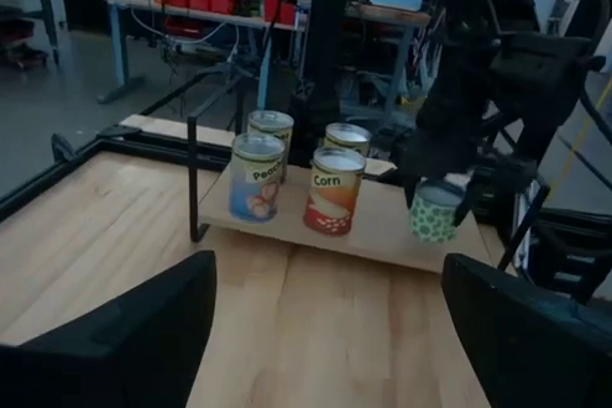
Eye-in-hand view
In standard pixel coordinates, does the green-dotted can seen at 438,195 have a smaller x-coordinate than the corn can seen at 339,163?
Answer:
no
To protect a centred gripper from the green-dotted can seen at 438,195, on which side should a bumper pad go, right or left?
Answer:
right
